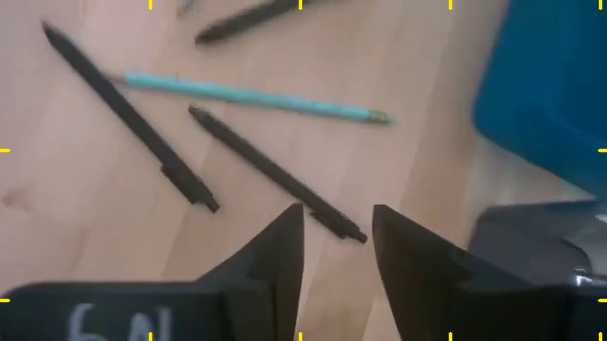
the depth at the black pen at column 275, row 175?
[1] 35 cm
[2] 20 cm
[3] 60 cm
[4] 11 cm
2
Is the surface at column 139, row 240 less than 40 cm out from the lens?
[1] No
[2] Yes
2
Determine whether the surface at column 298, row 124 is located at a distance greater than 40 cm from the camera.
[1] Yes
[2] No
2
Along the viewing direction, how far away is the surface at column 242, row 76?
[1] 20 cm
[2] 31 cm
1
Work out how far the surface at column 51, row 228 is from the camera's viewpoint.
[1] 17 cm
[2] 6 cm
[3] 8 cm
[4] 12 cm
1
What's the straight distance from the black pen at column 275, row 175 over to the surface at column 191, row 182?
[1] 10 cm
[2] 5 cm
2
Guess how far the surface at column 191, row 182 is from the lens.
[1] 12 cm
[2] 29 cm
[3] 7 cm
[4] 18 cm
4
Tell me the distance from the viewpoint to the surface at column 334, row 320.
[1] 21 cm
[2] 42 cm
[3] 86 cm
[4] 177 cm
1
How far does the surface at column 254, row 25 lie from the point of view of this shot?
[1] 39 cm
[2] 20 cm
2
